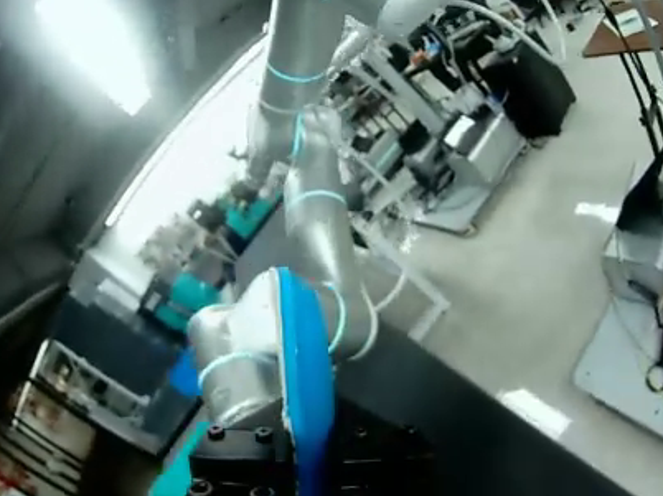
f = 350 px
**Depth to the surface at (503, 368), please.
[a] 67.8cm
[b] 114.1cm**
b

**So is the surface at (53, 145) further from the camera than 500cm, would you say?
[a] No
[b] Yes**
a

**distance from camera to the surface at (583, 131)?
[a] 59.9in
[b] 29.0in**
a

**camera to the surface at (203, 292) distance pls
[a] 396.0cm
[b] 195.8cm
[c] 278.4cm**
b

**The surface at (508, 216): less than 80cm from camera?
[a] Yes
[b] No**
b

